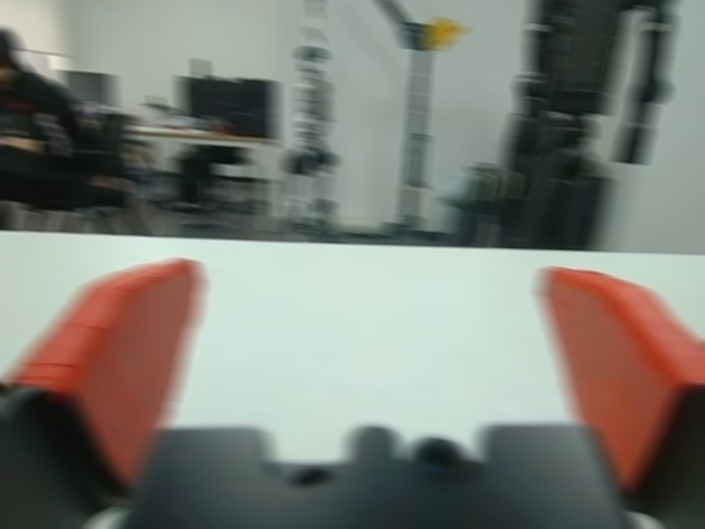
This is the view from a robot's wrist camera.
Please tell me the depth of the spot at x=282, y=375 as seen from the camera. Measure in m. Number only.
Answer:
0.34
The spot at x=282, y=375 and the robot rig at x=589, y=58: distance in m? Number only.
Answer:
2.55
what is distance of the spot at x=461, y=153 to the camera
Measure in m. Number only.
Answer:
3.63
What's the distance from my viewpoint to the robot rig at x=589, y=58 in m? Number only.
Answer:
2.36
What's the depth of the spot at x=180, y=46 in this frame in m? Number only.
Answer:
4.21
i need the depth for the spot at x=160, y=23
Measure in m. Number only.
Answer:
4.19
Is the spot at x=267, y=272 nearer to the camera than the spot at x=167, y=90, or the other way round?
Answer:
spot at x=267, y=272
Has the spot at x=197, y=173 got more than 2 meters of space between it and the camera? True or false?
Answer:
true
